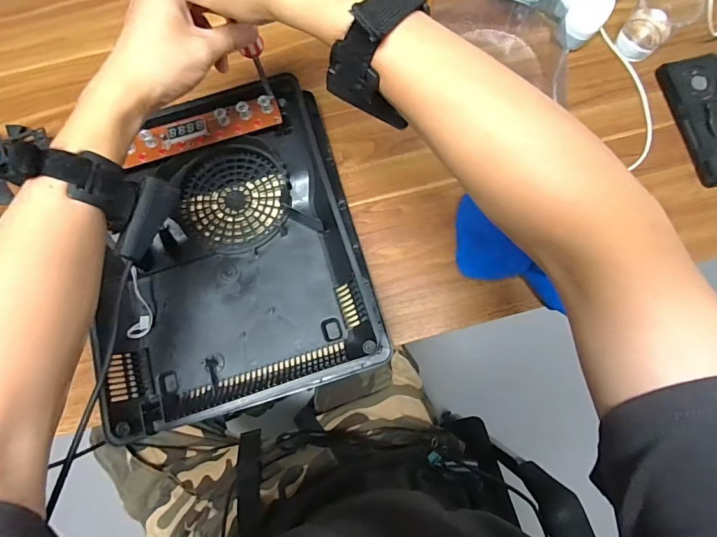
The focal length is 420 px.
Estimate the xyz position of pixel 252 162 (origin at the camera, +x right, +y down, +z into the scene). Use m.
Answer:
(-0.126, -0.126, 0.503)

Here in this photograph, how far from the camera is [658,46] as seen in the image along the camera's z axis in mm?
537

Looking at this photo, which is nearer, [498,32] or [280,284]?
[280,284]

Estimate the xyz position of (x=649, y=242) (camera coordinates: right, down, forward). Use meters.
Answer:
(0.151, -0.014, 0.216)

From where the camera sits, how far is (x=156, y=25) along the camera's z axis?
31.7 cm

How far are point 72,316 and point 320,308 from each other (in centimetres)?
22.6

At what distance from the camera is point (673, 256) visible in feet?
0.706

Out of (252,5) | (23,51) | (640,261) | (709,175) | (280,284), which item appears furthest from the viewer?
(23,51)

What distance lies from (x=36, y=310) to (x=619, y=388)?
1.091 ft

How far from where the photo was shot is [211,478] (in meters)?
0.623

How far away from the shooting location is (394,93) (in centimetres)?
25.1

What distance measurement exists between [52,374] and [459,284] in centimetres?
38.2

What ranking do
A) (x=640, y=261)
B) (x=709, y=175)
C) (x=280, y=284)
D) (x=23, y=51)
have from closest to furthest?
(x=640, y=261), (x=280, y=284), (x=709, y=175), (x=23, y=51)

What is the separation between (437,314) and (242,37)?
33.7 centimetres

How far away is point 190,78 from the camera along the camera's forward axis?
0.333 meters

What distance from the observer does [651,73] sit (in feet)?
1.786

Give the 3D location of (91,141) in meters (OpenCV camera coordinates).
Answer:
(-0.182, -0.086, 0.290)

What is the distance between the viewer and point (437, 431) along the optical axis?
62.4 cm

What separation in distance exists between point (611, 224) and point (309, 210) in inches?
12.87

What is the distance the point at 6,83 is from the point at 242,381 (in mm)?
519

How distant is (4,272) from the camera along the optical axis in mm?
253

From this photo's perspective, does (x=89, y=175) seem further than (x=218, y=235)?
No

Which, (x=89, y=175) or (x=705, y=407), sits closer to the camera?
(x=705, y=407)
